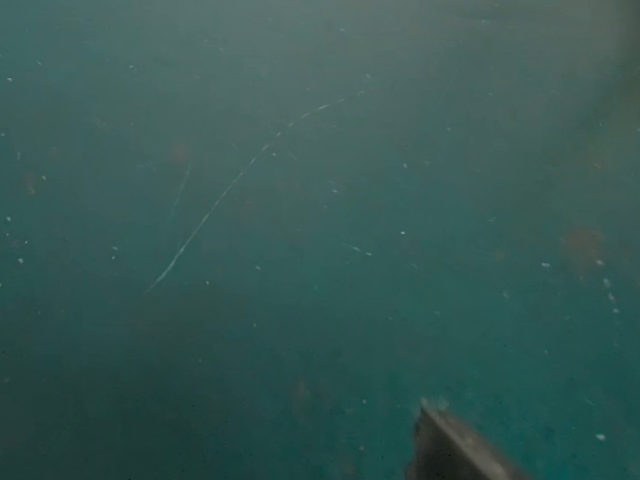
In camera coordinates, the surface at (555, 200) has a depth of 0.238 meters.
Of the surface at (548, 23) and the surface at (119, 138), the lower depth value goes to the surface at (119, 138).
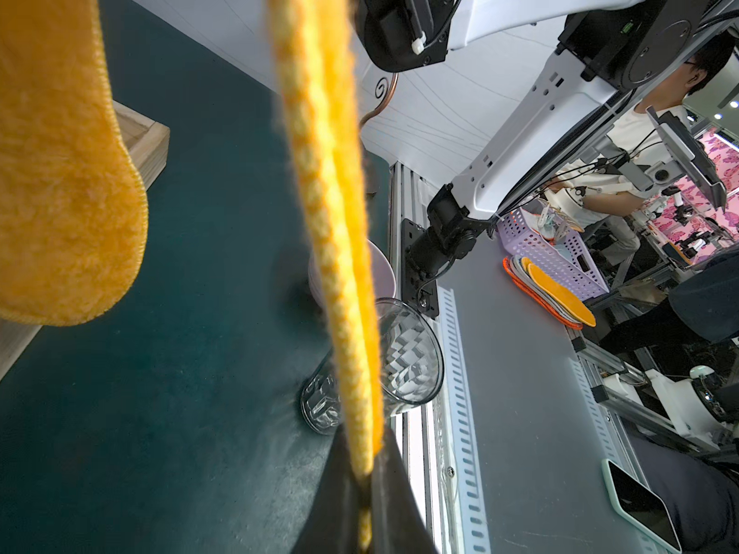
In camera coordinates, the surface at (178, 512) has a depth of 0.230 meters.
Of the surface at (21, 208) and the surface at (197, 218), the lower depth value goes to the surface at (21, 208).
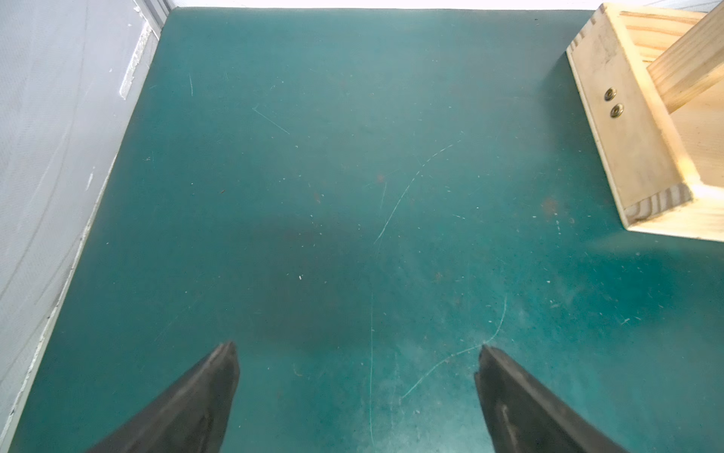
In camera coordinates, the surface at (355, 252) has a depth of 0.212 meters.
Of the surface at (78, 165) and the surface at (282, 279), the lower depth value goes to the surface at (282, 279).
